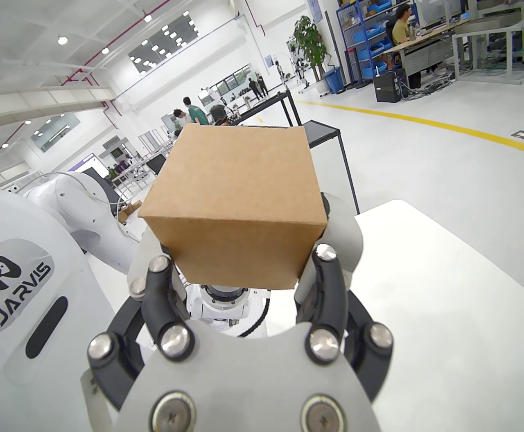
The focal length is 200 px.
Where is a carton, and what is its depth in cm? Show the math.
Pixel: (238, 213)
Edges: (142, 205), (323, 208)
Apparent span = √((323 − 142)² + (208 − 205)²) = 181 px
Physical span ≈ 7.7 cm
Depth = focal length × physical span ÷ apparent span = 200 × 7.7 ÷ 181 = 8.5 cm
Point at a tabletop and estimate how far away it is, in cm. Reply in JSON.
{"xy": [409, 266], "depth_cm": 52.2}
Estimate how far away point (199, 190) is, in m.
0.09
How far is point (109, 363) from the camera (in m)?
0.06
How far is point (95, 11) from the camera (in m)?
3.42
